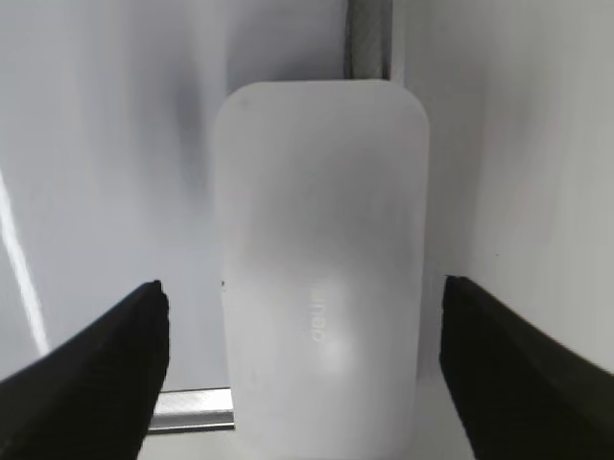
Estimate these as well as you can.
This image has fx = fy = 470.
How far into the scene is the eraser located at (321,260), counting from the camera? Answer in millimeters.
143 mm.
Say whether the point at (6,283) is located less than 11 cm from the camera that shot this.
Nope.
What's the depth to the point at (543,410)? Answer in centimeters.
7.4 cm.
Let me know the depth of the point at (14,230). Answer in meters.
0.178 m.
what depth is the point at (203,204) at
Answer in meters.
0.175 m.
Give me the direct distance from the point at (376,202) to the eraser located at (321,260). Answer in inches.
0.9 in.
